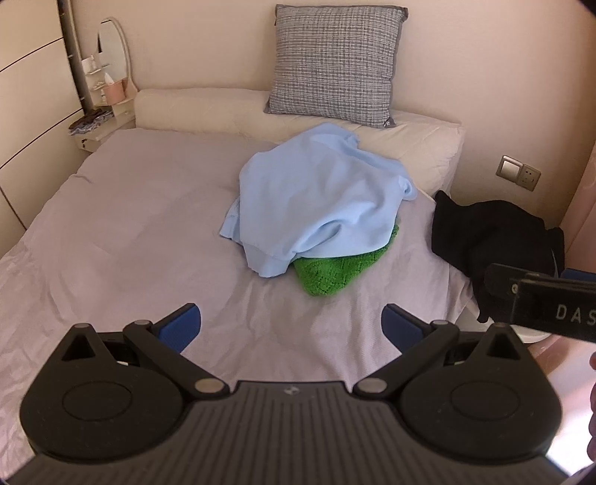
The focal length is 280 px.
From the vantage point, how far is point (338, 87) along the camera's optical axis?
70.3cm

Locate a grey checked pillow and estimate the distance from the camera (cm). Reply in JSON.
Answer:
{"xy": [335, 63], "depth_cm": 66.3}

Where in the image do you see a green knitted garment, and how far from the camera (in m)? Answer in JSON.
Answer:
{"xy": [331, 272], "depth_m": 0.534}

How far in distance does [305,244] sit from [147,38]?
1.417 m

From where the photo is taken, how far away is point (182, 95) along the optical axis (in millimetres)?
1058

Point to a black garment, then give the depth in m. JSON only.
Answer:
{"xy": [488, 231], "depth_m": 0.582}

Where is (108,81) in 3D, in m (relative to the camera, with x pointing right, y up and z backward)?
(-1.193, 1.041, -1.253)

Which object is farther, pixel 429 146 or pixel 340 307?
pixel 429 146

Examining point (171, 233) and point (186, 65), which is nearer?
point (171, 233)

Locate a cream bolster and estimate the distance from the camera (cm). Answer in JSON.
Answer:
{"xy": [209, 108], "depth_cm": 98.6}

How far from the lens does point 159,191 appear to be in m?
0.779

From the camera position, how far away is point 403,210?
68.5 cm

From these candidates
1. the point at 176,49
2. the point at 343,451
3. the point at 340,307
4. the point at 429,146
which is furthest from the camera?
the point at 176,49

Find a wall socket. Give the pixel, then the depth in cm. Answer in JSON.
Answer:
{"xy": [517, 173], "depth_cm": 71.8}

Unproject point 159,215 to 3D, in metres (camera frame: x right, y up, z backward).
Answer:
(-0.377, 0.080, -0.714)

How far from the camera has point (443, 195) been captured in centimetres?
75.9

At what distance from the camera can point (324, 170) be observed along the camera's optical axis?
0.686 meters

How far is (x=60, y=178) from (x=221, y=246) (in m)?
1.551

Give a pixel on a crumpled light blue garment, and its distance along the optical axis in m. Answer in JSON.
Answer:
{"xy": [320, 194], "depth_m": 0.631}

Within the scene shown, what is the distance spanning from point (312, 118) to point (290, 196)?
330 mm

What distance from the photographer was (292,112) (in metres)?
0.844

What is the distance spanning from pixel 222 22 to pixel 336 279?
1.051 m

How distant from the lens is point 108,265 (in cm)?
62.8
